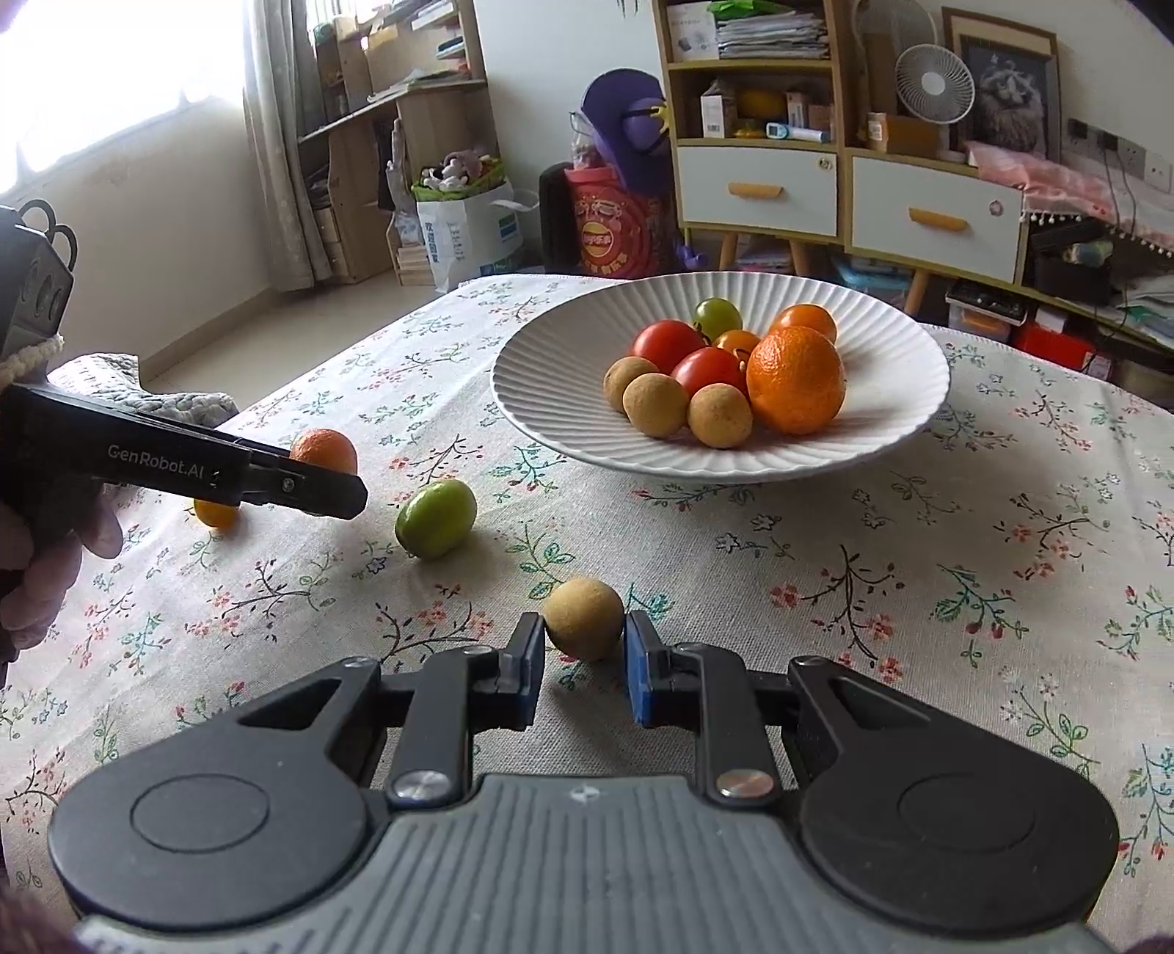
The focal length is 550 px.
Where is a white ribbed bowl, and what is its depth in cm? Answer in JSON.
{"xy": [903, 434], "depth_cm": 15.5}
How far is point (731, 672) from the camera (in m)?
0.09
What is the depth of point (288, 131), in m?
1.58
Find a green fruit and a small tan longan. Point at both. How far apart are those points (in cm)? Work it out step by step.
Green fruit: at (436, 517), depth ≈ 20.2 cm
Small tan longan: at (584, 618), depth ≈ 13.4 cm
Difference in the image plane ≈ 6.0 cm
Depth difference = 20.2 - 13.4 = 6.8 cm
Distance = √(difference in the image plane² + depth difference²) = √(6.0² + 6.8²) = 9.1 cm
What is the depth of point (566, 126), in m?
1.35
